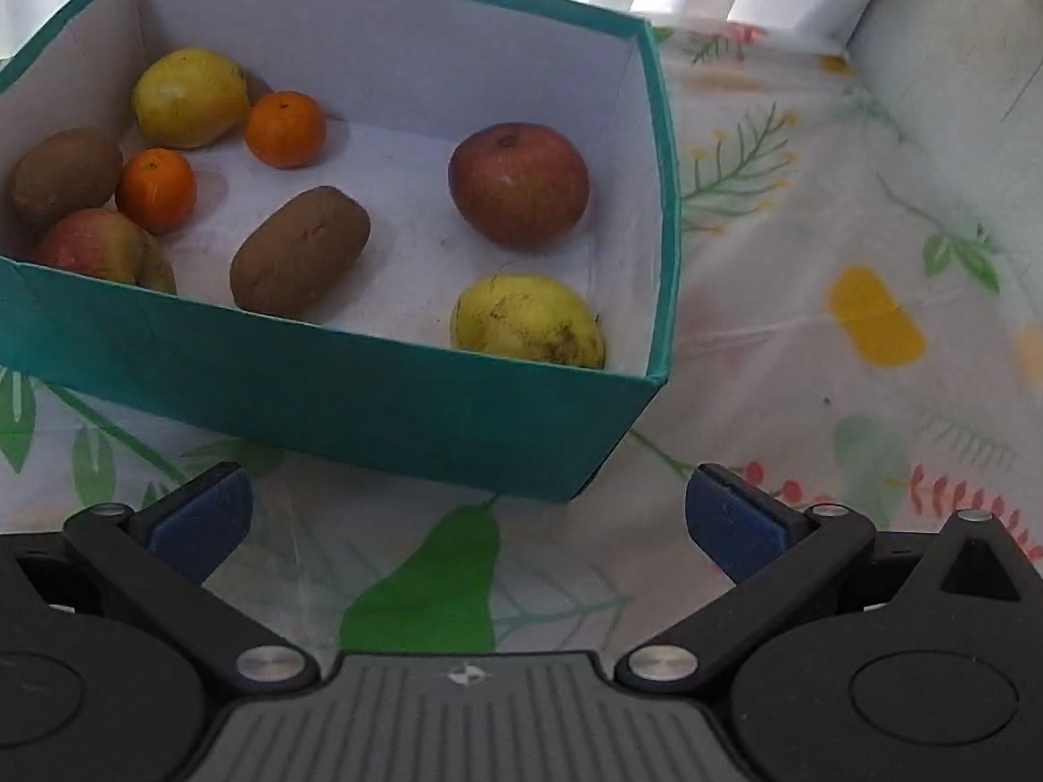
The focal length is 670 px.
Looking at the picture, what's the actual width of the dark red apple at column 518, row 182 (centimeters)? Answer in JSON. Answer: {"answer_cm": 6.7}
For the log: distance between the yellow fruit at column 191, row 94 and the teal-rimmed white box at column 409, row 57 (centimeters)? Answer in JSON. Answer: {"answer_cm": 11.8}
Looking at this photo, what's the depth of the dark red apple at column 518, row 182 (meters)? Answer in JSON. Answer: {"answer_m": 0.302}
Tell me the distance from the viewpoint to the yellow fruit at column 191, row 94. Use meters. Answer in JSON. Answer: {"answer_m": 0.317}
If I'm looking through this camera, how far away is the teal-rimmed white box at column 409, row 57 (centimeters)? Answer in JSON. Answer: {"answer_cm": 33.5}
